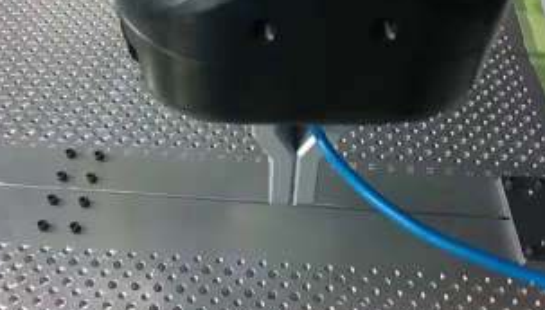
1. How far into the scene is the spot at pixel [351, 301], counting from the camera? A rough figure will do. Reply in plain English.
I'd say 474mm.
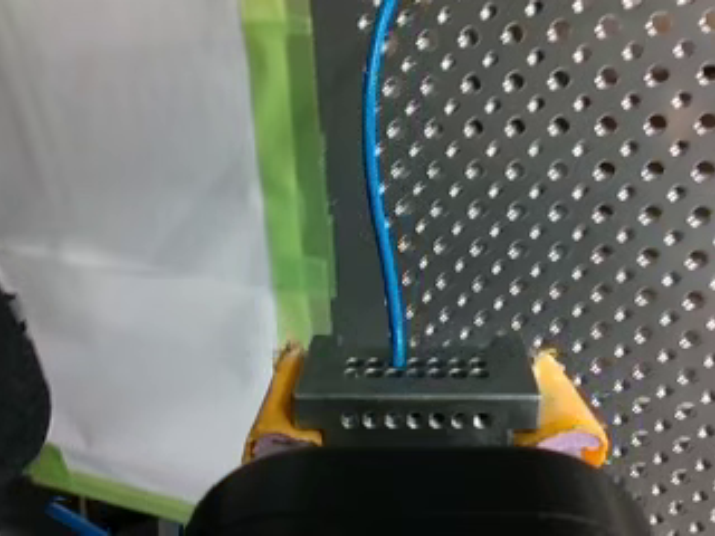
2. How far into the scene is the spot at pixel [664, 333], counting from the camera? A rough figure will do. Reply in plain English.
I'd say 310mm.
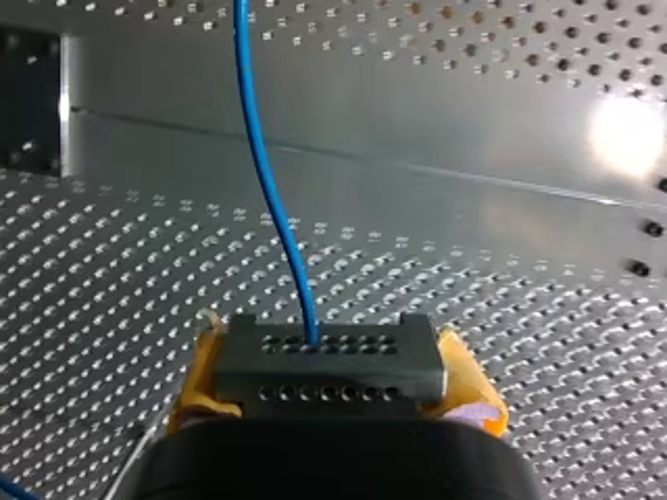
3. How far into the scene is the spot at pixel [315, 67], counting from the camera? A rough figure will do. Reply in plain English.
I'd say 423mm.
